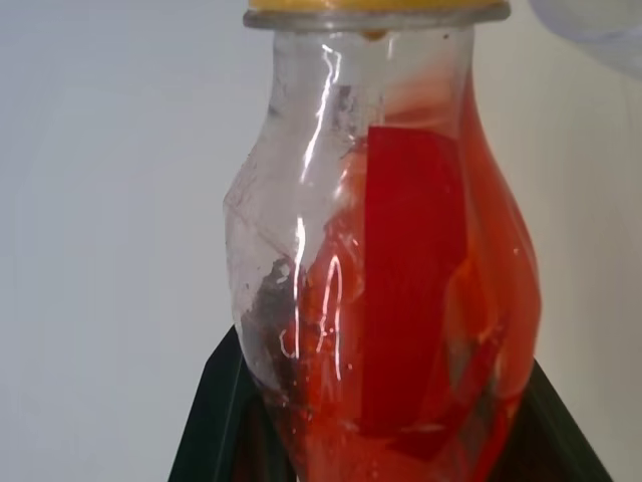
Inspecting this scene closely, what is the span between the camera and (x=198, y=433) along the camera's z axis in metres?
0.058

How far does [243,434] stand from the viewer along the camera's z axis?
5.8 cm

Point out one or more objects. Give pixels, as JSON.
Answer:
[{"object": "drink", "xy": [421, 302]}]

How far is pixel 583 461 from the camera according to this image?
0.059 m

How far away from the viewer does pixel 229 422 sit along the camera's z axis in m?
0.059

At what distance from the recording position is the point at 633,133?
0.225 metres

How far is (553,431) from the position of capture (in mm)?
59

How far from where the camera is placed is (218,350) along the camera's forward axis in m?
0.072

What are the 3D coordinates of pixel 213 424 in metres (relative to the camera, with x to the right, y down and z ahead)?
(-0.016, 0.027, 0.059)

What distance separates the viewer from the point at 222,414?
60 millimetres
